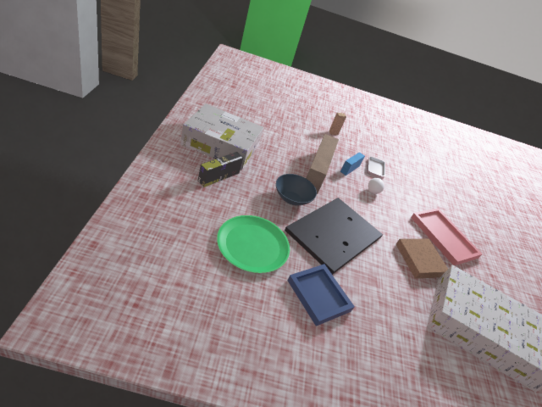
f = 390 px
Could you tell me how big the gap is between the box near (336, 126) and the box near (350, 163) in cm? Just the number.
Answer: 13
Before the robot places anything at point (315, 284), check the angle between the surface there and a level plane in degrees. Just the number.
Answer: 0
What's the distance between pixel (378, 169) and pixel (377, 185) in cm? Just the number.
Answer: 13
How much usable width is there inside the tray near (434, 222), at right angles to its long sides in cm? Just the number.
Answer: 7
